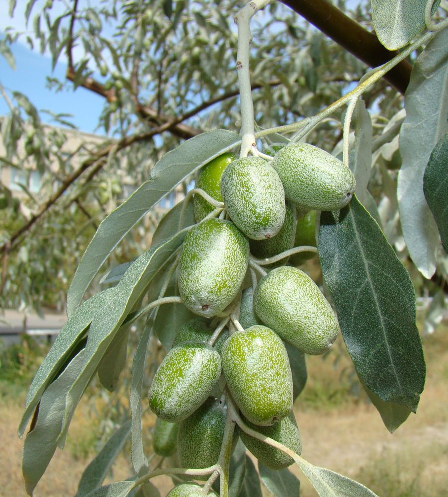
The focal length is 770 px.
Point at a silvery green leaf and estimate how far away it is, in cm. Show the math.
Position in the image: (373, 304)
Endpoints: (341, 210), (411, 410)
Size in pixels = √((411 − 341)² + (410 − 210)²) = 212 px
Physical size ≈ 4.3 cm
Distance from the camera = focal length × physical size ÷ size in pixels = 770 × 4.3 ÷ 212 = 15.6 cm
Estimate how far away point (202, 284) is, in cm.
14.8
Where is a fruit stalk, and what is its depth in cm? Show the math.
Position in the image: (283, 255)
Endpoints: (249, 263), (315, 247)
Size in pixels = √((315 − 249)² + (263 − 247)²) = 68 px
Physical size ≈ 1.5 cm
Distance from the camera = focal length × physical size ÷ size in pixels = 770 × 1.5 ÷ 68 = 17.0 cm
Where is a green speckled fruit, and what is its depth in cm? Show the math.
Position in the image: (258, 374)
Endpoints: (246, 329), (272, 423)
Size in pixels = √((272 − 246)² + (423 − 329)²) = 98 px
Physical size ≈ 1.9 cm
Distance from the camera = focal length × physical size ÷ size in pixels = 770 × 1.9 ÷ 98 = 14.9 cm
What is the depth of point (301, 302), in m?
0.151
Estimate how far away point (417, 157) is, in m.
0.188
